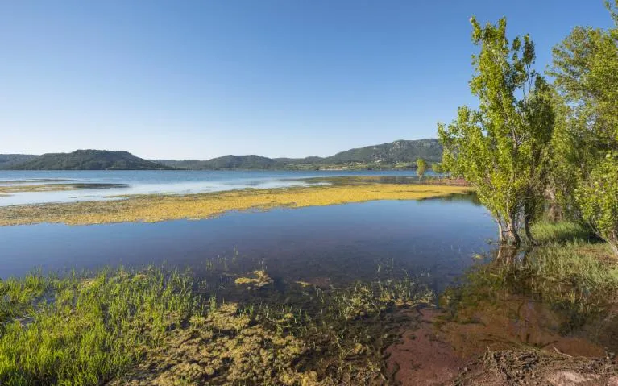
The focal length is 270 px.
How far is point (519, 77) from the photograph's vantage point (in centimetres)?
2061

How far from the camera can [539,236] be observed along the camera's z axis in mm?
24641

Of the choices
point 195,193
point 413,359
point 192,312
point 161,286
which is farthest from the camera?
point 195,193

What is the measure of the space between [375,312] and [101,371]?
35.8ft

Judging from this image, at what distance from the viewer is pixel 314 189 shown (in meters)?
79.2

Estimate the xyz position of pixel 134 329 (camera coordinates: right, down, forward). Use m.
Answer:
(-7.35, 5.79, 11.59)

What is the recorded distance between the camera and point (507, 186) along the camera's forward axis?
20453mm

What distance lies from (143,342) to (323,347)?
7.07m

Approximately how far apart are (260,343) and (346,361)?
344cm

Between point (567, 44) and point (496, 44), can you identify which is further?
point (567, 44)

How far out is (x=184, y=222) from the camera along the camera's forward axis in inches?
1371

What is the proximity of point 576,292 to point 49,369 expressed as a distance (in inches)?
912

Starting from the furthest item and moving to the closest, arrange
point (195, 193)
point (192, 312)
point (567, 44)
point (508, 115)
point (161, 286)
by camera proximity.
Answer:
point (195, 193), point (567, 44), point (508, 115), point (161, 286), point (192, 312)

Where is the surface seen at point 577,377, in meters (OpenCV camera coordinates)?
(7.76, 5.34, 7.93)

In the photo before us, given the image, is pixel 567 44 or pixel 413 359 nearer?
pixel 413 359

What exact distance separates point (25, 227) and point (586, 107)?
57.9 m

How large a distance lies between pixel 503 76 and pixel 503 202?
9502mm

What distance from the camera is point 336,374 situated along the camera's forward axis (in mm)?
9039

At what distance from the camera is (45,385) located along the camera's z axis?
8344 mm

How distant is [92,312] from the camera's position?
12773 mm

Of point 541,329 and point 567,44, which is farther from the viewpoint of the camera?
point 567,44

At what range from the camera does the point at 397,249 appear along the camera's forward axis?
2417 centimetres

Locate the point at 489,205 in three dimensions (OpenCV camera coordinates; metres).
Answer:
(14.61, 0.98, 22.20)
